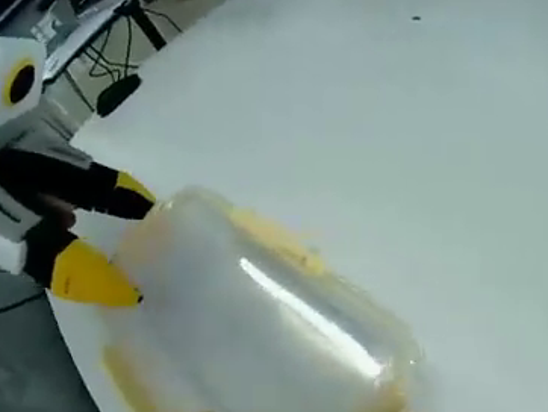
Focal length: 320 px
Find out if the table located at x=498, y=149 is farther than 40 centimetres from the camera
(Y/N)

N

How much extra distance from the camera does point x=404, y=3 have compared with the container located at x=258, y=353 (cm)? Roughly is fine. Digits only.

20

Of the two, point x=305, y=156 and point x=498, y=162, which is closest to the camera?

point x=498, y=162

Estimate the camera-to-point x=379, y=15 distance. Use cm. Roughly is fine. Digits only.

40

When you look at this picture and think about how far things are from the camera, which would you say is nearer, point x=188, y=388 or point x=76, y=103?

point x=188, y=388

